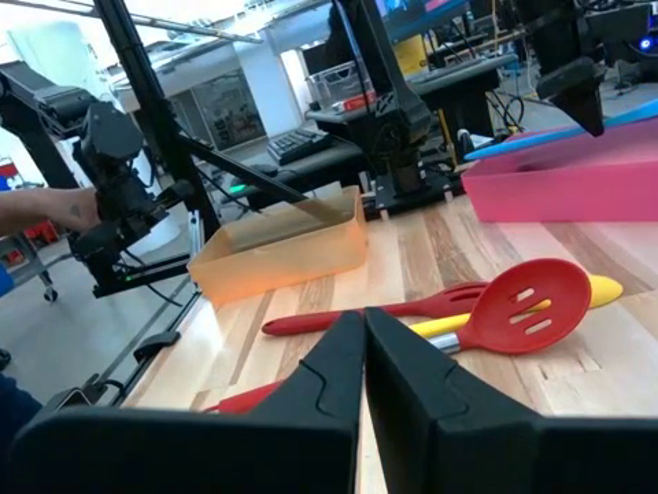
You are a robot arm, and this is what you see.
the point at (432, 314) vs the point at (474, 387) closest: point at (474, 387)
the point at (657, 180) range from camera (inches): 17.7
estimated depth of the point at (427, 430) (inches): 2.4
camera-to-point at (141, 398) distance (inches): 18.8
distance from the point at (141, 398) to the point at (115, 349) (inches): 106.1
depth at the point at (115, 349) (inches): 112.0
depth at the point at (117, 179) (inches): 20.9
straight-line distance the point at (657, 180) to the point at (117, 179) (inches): 23.4
